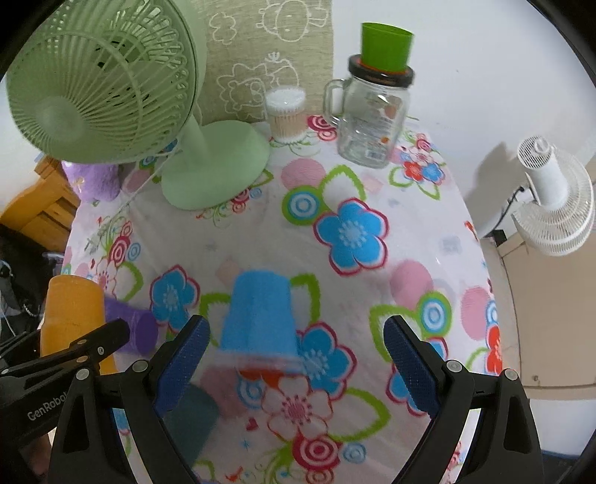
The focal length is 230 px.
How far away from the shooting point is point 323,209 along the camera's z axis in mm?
266

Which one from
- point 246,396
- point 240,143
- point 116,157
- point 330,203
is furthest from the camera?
point 240,143

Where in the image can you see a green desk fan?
(112,86)

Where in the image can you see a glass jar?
[373, 115]

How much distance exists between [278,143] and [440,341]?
1.117 feet

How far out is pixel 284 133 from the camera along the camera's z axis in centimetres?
29.8

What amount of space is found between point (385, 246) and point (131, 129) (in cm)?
27.0

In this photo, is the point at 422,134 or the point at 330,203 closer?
the point at 330,203

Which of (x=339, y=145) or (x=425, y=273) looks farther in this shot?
(x=339, y=145)

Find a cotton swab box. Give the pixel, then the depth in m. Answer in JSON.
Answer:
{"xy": [287, 112], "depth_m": 0.259}

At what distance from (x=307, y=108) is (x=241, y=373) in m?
0.396

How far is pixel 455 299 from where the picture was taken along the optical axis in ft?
0.699

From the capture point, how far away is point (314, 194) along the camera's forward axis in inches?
10.84

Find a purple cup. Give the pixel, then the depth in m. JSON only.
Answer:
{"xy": [133, 327], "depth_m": 0.181}

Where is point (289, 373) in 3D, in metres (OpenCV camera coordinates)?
(-0.007, 0.116, 0.203)

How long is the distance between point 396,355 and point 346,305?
0.417ft

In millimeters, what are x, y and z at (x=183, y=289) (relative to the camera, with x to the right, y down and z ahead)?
(-132, 41, 244)

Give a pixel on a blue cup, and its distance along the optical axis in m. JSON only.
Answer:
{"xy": [261, 317], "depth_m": 0.167}

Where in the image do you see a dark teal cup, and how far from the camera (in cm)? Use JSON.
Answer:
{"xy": [190, 413], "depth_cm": 15.0}

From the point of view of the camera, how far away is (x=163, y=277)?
0.252m

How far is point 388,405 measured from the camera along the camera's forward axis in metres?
0.180

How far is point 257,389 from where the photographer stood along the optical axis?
19.8 cm

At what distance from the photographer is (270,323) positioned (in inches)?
6.52
